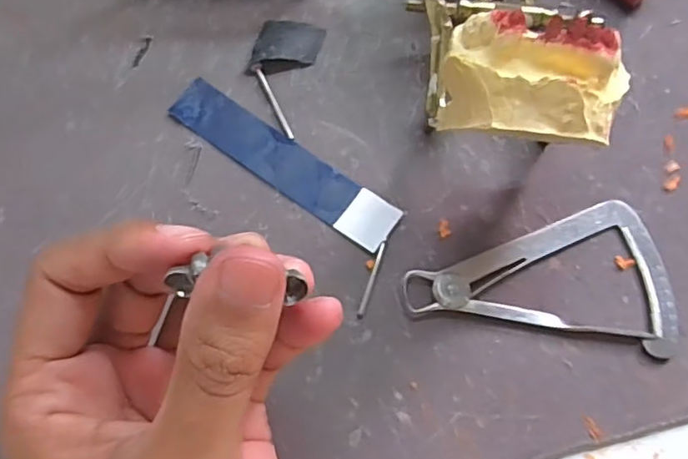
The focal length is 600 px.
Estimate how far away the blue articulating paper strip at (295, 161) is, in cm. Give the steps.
Endpoints: (179, 96), (389, 236)
Actual size ≈ 10.1 cm
Size in the image = √((389 - 179)² + (236 - 96)²) = 252 px
Distance = focal length × actual size / size in the image = 600 × 10.1 / 252 = 24.0 cm
